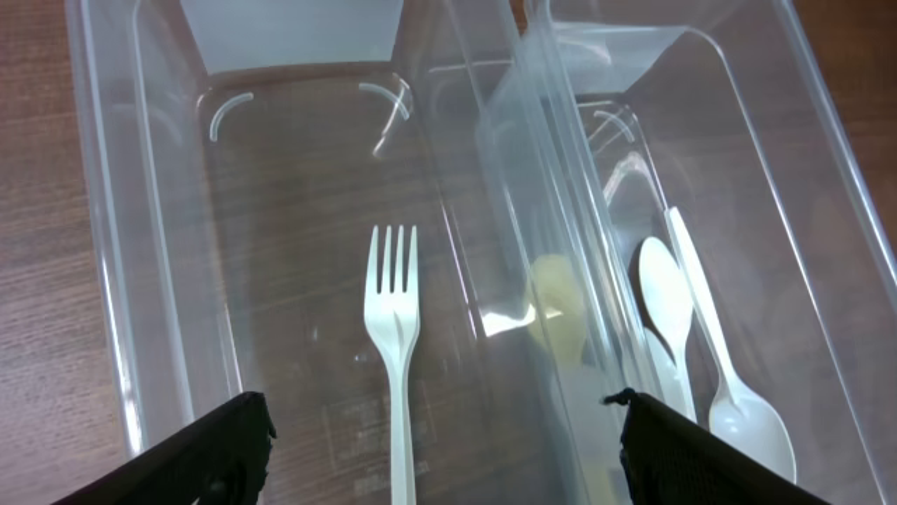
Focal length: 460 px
Copying the photo's arrangement of the white spoon at (746, 421) and the white plastic fork at (390, 302) onto a shelf, which side would the white plastic fork at (390, 302) occupy, right or left?
Left.
If a crop box centered on the white spoon at (746, 421) were slid until it was centered on the white plastic fork at (390, 302), would it slide right or left?
Left.
Measuring in pixels up from the bottom edge of the photo, is the white spoon at (746, 421) at a lesser height than the white plastic fork at (390, 302)?
Yes.
If a printer prints this photo starting from its bottom edge, which of the white plastic fork at (390, 302) or the white spoon at (746, 421) gets printed first?
The white spoon.
